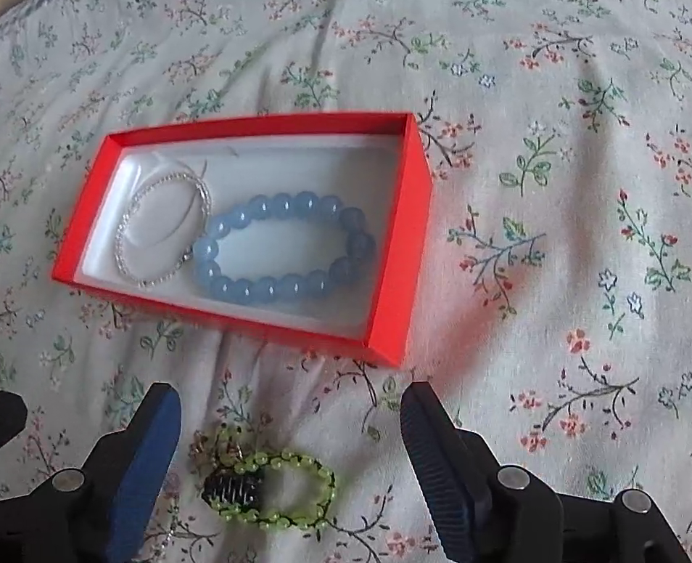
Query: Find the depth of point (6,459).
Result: 23.0 cm
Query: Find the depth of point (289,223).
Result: 18.8 cm
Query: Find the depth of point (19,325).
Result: 26.3 cm
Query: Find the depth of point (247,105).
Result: 26.6 cm
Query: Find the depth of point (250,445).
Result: 20.6 cm
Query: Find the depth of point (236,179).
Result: 20.9 cm
